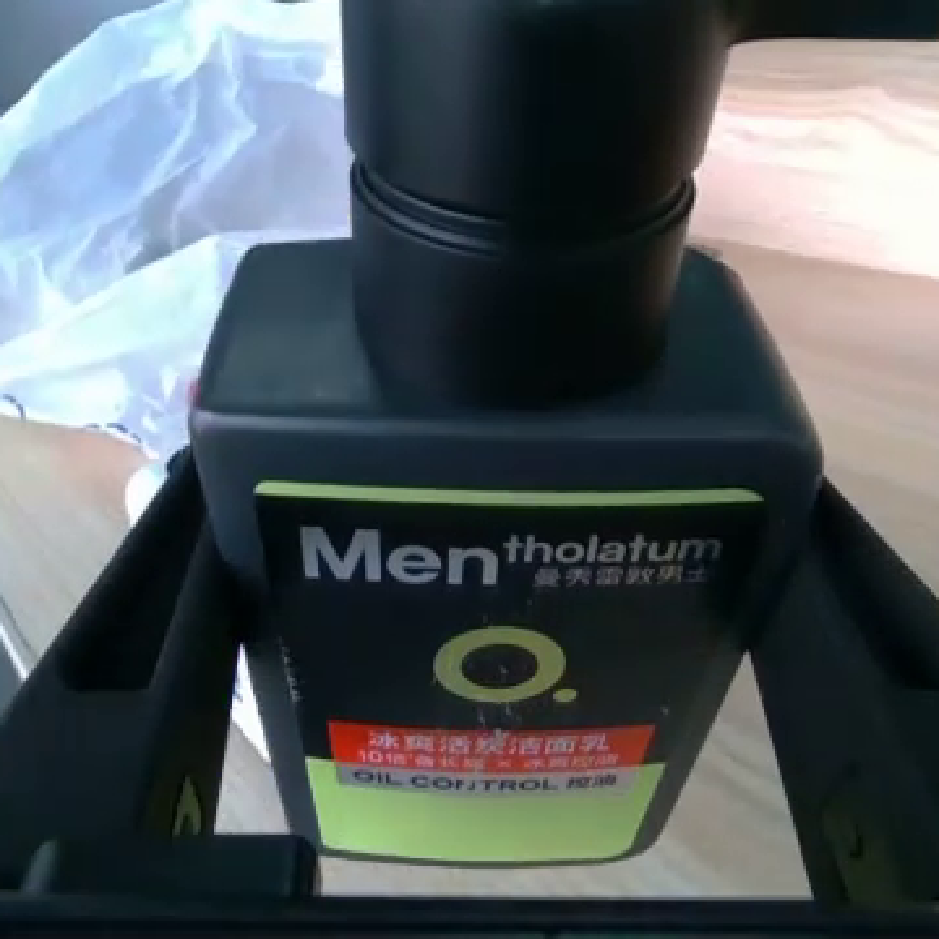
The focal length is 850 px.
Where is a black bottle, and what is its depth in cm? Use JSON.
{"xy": [509, 444], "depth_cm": 8.3}
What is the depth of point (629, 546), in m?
0.09
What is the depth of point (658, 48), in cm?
6.4
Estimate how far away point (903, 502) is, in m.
0.31
